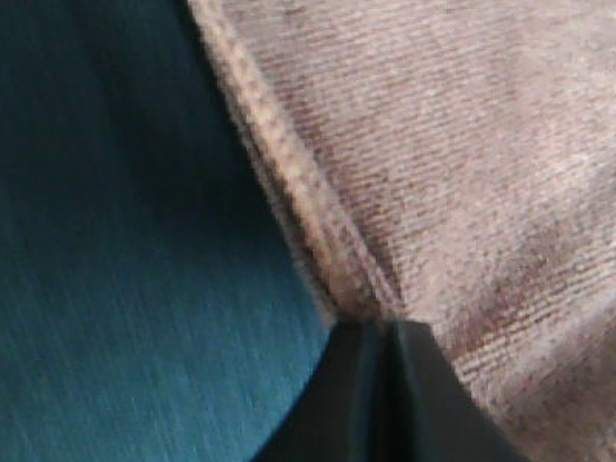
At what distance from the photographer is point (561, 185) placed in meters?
0.166

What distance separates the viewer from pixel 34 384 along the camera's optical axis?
0.131 meters

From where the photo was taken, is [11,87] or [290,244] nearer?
[11,87]

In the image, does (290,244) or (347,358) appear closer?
(347,358)

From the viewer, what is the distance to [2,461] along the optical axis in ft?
0.431

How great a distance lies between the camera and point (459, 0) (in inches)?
5.94

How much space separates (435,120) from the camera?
14.9 centimetres

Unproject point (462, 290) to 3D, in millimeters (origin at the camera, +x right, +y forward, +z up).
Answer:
(31, 152, -12)

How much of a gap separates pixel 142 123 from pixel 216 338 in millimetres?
43

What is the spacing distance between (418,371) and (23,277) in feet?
0.212

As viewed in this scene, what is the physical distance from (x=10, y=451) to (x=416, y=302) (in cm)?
7.3

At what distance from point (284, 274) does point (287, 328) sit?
1.2 cm

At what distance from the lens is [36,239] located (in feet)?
0.404

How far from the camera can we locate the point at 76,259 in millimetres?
126

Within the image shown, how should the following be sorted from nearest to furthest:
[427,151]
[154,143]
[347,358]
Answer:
1. [347,358]
2. [154,143]
3. [427,151]

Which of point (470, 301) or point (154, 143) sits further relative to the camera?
point (470, 301)

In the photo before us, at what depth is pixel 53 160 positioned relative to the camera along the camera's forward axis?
0.393 ft

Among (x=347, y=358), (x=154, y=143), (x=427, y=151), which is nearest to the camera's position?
(x=347, y=358)

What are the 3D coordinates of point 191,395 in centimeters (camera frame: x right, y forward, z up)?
(-2.1, 14.5, -3.0)

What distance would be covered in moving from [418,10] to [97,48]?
0.063 m

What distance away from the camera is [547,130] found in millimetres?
164

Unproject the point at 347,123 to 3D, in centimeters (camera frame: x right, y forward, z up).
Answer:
(0.7, 14.1, 2.0)

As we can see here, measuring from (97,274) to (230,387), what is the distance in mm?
36
